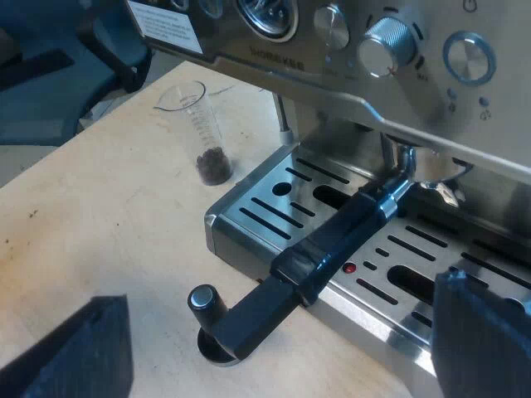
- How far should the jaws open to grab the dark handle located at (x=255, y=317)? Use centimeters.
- The width of the dark handle located at (x=255, y=317) is 2.3 cm.
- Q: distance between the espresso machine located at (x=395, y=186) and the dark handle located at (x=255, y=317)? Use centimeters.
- The espresso machine located at (x=395, y=186) and the dark handle located at (x=255, y=317) sit about 11.4 cm from each other.
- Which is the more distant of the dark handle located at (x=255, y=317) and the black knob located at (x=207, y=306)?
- Of the dark handle located at (x=255, y=317) and the black knob located at (x=207, y=306), the more distant from the viewpoint is the black knob.
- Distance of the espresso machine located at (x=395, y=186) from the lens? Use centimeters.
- The depth of the espresso machine located at (x=395, y=186) is 30.3 cm.
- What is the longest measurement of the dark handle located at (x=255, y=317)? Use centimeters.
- Judging from the image, the dark handle located at (x=255, y=317) is about 4.8 cm long.
